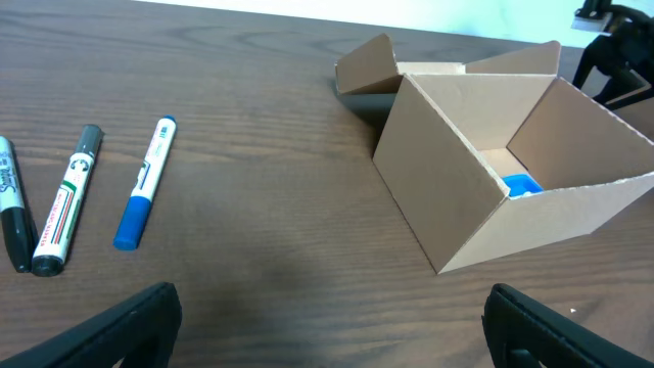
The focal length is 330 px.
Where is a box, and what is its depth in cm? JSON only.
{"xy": [484, 127], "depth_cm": 37.2}
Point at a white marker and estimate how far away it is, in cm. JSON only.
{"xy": [139, 203], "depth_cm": 24.2}
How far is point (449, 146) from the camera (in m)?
0.229
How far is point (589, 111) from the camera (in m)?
0.312
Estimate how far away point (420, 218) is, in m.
0.273
